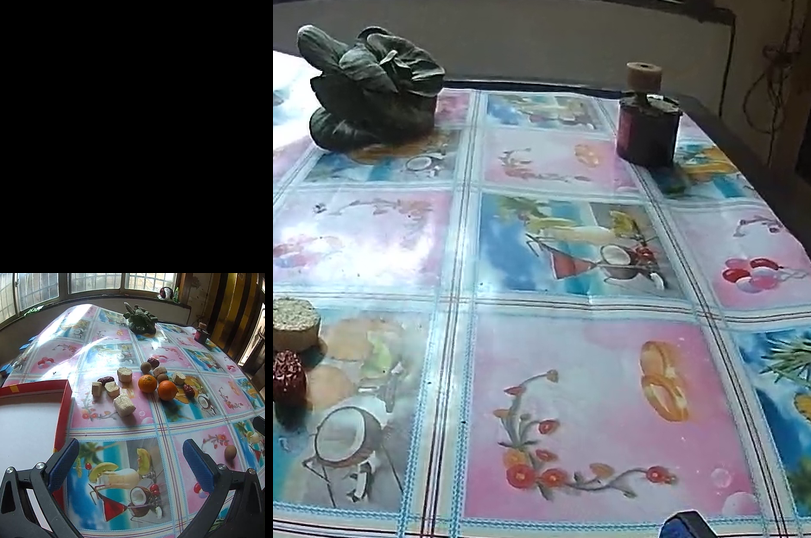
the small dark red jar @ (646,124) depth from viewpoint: 48.0 cm.
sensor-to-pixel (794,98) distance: 137.9 cm.
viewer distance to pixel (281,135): 49.8 cm.
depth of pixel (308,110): 54.5 cm.
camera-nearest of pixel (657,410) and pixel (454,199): Pixel (657,410).
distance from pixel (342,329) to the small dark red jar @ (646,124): 33.9 cm.
